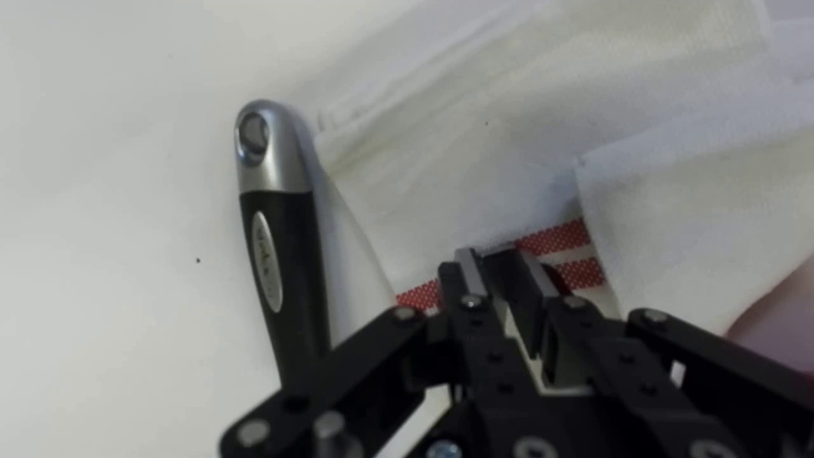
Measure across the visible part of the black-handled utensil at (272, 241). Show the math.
Actual size ≈ 2.5 cm
Edge pixels: (247, 245), (319, 236)
Size in the image = sqrt((319 - 247)^2 + (245 - 236)^2) = 73 px
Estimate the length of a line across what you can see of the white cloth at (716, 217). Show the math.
Actual size ≈ 6.2 cm
Edge pixels: (689, 115), (742, 311)
Size in the image = sqrt((742 - 689)^2 + (311 - 115)^2) = 203 px
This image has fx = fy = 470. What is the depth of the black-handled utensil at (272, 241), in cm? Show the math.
Distance = focal length * actual size / size in the image = 470 * 2.5 / 73 = 16.1 cm
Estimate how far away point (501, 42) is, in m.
0.140
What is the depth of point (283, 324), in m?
0.172
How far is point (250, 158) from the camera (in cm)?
16.3
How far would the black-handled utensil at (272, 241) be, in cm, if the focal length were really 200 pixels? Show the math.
Distance = focal length * actual size / size in the image = 200 * 2.5 / 73 = 6.8 cm
